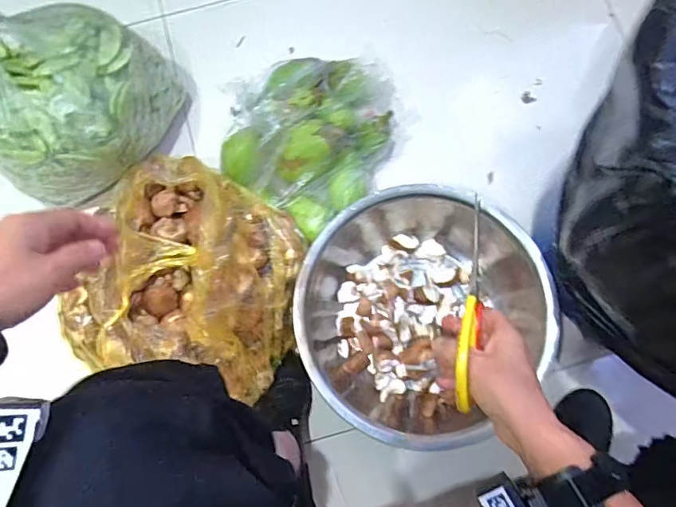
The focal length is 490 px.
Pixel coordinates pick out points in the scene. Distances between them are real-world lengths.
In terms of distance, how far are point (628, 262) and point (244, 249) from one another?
476 millimetres

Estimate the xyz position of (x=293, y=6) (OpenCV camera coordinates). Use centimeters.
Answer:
(-8.8, -49.3, 97.0)

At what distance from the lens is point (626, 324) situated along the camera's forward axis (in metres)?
0.479

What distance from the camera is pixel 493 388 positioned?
1.286 ft

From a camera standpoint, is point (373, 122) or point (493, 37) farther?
point (493, 37)

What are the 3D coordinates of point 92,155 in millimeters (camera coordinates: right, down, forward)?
(-350, -140, 692)

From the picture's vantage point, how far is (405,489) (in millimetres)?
736

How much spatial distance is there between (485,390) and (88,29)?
71.0 centimetres

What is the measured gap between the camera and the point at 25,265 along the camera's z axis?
302 millimetres

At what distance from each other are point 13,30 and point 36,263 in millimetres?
499

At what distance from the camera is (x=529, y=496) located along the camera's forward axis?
1.201ft

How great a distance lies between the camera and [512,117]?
886 millimetres

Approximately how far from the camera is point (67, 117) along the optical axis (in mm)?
645

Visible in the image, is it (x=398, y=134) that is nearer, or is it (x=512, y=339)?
(x=512, y=339)

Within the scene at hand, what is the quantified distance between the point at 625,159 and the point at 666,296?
12.2 centimetres

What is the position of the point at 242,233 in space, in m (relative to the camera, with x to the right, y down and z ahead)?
(-0.137, -0.028, 0.696)

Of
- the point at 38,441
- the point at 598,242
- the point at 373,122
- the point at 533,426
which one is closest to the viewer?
the point at 38,441

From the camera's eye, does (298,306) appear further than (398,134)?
No

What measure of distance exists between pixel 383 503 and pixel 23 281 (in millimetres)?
625

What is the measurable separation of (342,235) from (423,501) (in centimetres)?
43.0

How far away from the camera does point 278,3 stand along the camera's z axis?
3.162 ft

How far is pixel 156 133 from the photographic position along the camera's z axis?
793 mm

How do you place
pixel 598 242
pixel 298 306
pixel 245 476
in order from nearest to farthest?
pixel 245 476 → pixel 598 242 → pixel 298 306
